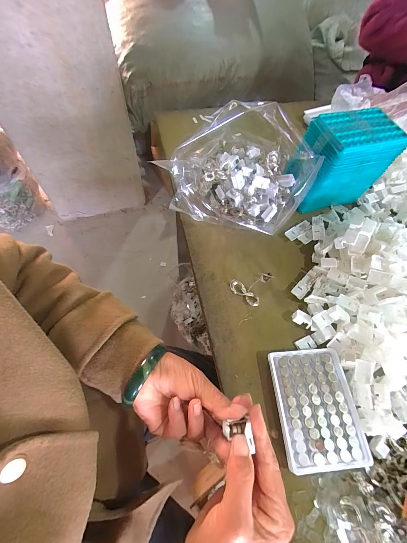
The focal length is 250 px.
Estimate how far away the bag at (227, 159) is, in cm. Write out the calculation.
Edges: (152, 162), (323, 162)
Real span ≈ 29.2 cm
Span in the image = 323 − 152 = 171 px
Depth = focal length × real span / span in the image = 250 × 29.2 / 171 = 42.7 cm
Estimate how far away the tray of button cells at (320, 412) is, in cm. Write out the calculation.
Edges: (310, 349), (333, 471)
Real span ≈ 15.4 cm
Span in the image = √((333 − 310)² + (471 − 349)²) = 124 px
Depth = focal length × real span / span in the image = 250 × 15.4 / 124 = 31.0 cm
